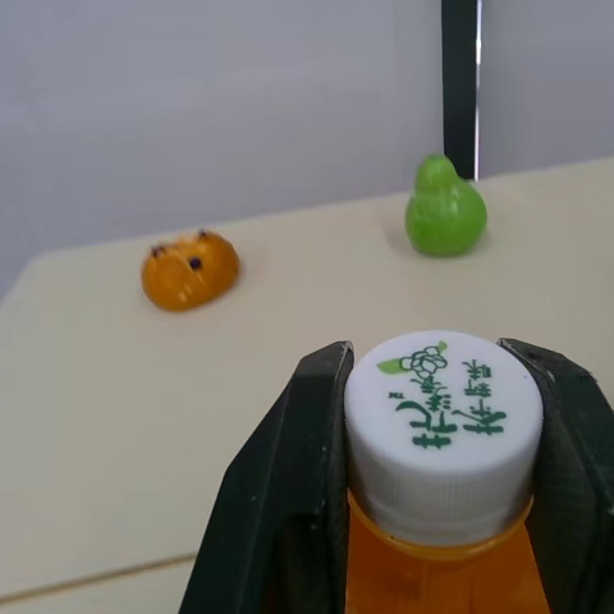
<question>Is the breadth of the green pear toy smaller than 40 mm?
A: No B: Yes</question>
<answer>A</answer>
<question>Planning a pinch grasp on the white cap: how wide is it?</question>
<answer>27 mm</answer>
